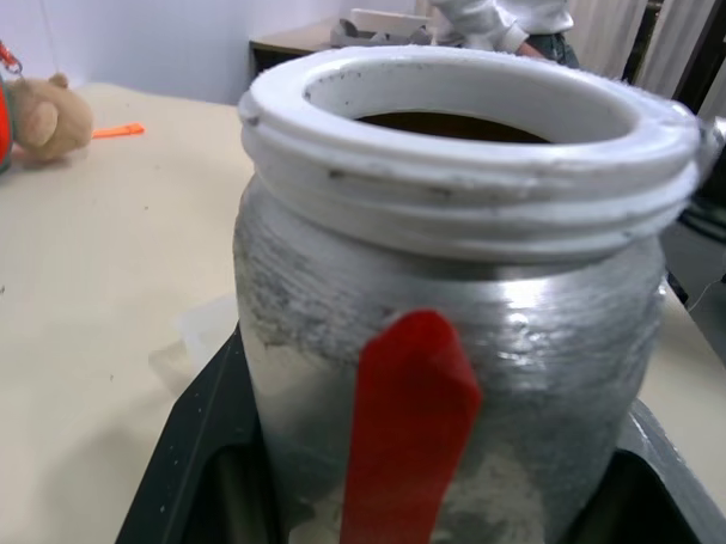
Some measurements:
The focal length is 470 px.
(1) Does the point at <31, 157> or the point at <441, 55> sit farther from the camera? Answer in a sentence.
Solution: My answer is the point at <31, 157>.
(2) Does the point at <380, 89> or the point at <41, 98> sit farther from the camera? Answer in a sentence.
Solution: My answer is the point at <41, 98>.
(3) Does the point at <579, 110> or the point at <98, 152> sit farther from the camera? Answer in a sentence.
Solution: My answer is the point at <98, 152>.
(4) distance from camera to the point at <24, 515>? Answer in a sentence.
Solution: The depth is 0.180 m.
(5) How far is the point at <31, 157> away from the point at <98, 152>? Tell me briefly.
Solution: Just about 0.057 m.
(6) What is the true 3D distance from the point at <24, 515> to the point at <441, 55>? Tell me briefly.
Solution: Approximately 0.222 m.
